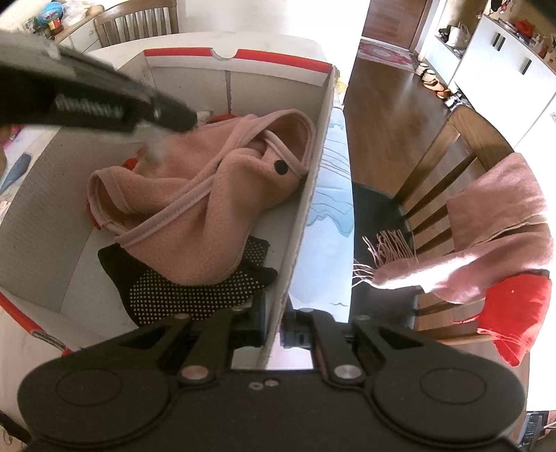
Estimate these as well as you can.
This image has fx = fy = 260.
- point <466, 338> depth value: 33.6 cm
- point <430, 302> depth value: 54.1 cm
- point <90, 167> depth value: 20.0 cm
- point <164, 382> depth value: 4.9 cm
- point <240, 208> depth value: 18.3 cm
- point <66, 303> depth value: 18.9 cm
